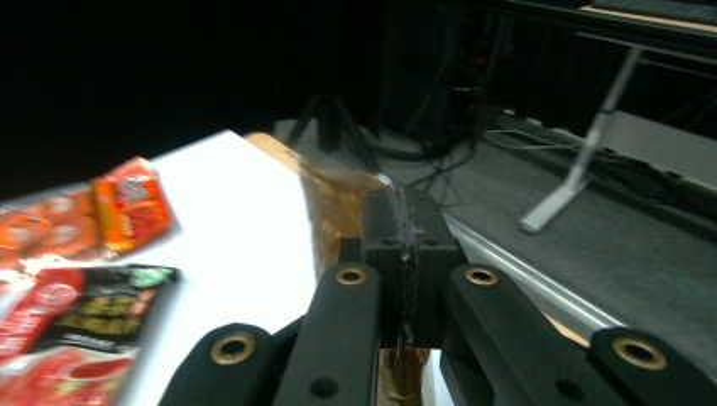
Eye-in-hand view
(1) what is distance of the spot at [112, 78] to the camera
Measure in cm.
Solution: 107.4 cm
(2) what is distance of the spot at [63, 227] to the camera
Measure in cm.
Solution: 46.6 cm
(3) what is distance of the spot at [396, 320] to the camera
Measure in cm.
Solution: 8.4 cm
